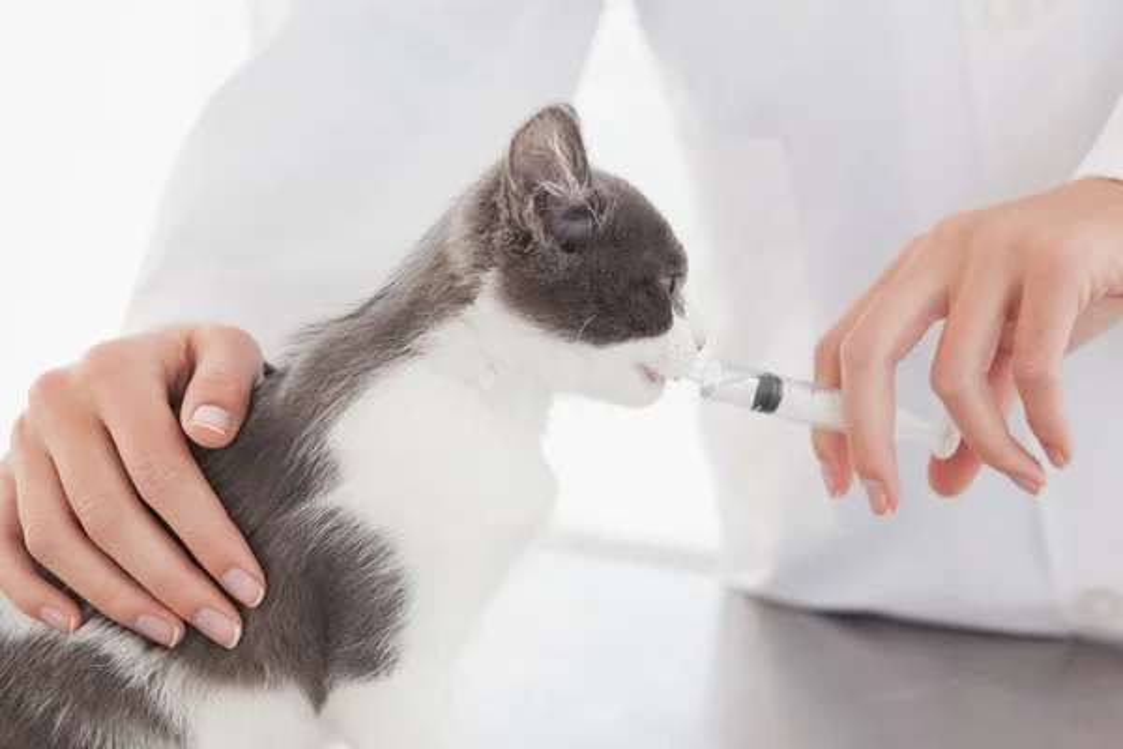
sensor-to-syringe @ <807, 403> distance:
64.1 cm
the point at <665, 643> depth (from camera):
77.3 cm
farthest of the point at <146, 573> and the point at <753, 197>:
the point at <753, 197>
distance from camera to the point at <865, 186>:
76.6 cm
